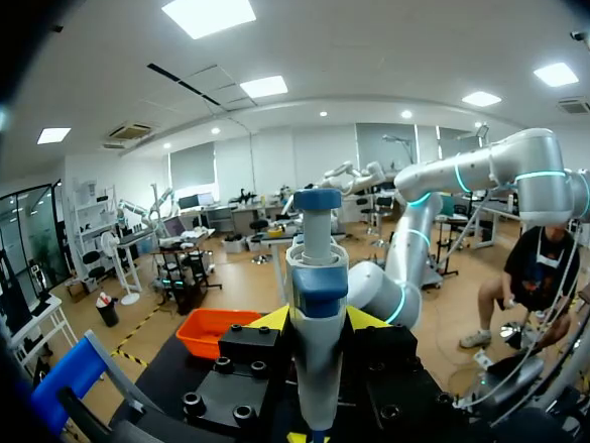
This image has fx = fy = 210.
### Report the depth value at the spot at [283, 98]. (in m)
approx. 3.174 m

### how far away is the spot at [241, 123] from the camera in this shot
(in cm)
approx. 406.4 cm

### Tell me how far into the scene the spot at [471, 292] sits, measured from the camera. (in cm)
approx. 159.2 cm

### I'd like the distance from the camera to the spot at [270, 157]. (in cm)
approx. 499.3 cm

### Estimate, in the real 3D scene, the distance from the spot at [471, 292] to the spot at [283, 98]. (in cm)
approx. 382.2 cm

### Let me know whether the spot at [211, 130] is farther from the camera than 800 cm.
no

